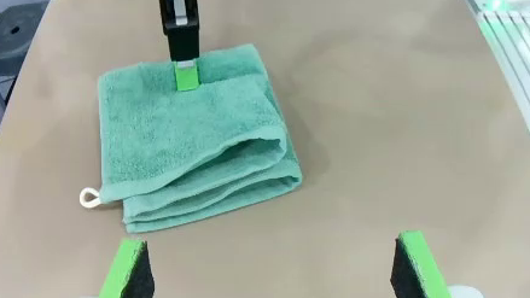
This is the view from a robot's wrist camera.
Question: Let's figure out how wide the green towel is. Give it in centimetres. No need to be exact.
Answer: 17 cm

